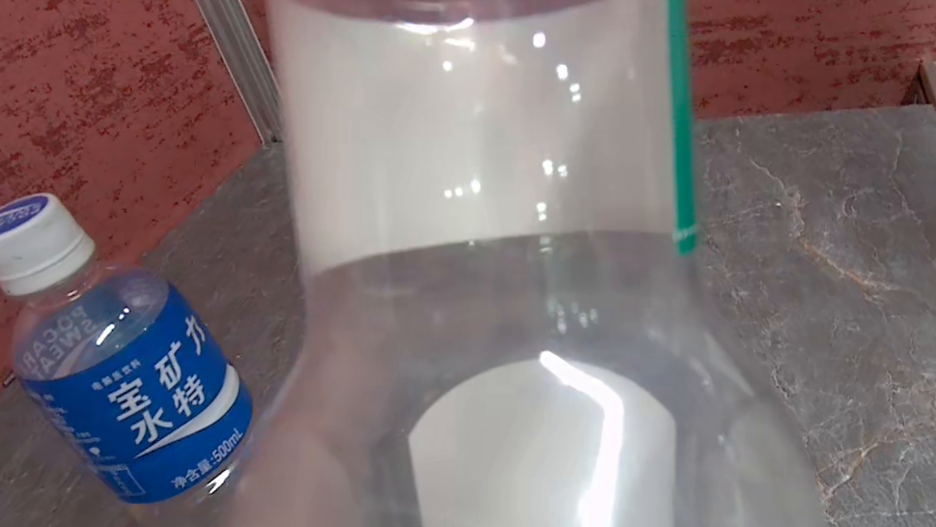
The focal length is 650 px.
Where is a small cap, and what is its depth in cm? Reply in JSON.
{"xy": [29, 241], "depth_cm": 22.2}
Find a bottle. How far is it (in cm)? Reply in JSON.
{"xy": [126, 370], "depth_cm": 24.2}
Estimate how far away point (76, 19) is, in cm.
60.8
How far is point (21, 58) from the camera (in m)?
0.563
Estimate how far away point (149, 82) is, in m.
0.680
